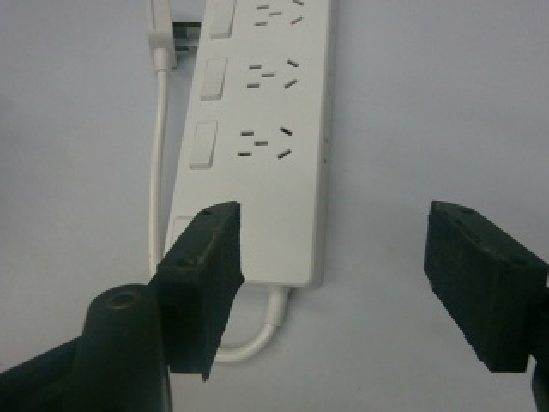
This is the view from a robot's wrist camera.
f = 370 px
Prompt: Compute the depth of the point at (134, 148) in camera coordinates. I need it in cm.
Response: approximately 27 centimeters

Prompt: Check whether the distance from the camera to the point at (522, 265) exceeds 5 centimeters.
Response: yes

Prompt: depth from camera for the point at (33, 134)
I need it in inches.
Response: approximately 12 inches

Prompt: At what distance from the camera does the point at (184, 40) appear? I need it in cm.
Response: approximately 27 centimeters

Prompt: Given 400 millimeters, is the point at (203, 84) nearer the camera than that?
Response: yes

